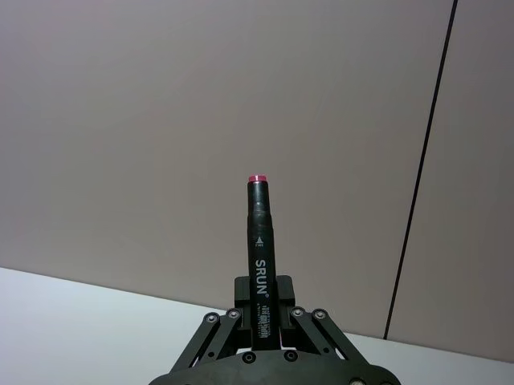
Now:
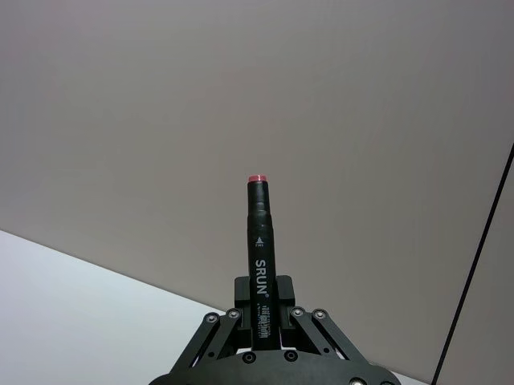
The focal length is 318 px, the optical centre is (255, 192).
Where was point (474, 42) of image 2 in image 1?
[384, 60]
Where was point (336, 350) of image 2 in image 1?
on the gripper
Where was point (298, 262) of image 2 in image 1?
hidden
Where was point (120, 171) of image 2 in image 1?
[90, 196]
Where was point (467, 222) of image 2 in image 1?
[396, 209]
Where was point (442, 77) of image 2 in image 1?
[363, 91]
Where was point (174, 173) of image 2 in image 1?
[142, 193]
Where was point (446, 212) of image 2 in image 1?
[379, 202]
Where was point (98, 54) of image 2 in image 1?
[47, 88]
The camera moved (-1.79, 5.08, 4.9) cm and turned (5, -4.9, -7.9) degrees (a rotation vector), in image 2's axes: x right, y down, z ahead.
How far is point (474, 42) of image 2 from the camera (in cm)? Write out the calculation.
In image 1: (384, 60)
Lens distortion: small
Without the rotation = (384, 60) rotated by (-5, 4.9, 7.9) degrees = (428, 108)
Disparity in y = 108 − 42 = 66 px
Pixels from centre = 108 − 192 = -84 px
Depth = (focal length × move down − pixels from centre × move ahead) ÷ disparity = (318 × 5.08 − (-84) × 4.9) ÷ 66 = (1615.44 − (-411.6)) ÷ 66 = 2027.04 ÷ 66 = 30.7 cm
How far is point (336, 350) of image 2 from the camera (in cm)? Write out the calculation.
In image 1: it moves with the camera, so can't triangulate
Estimated depth ≈ 12.2 cm
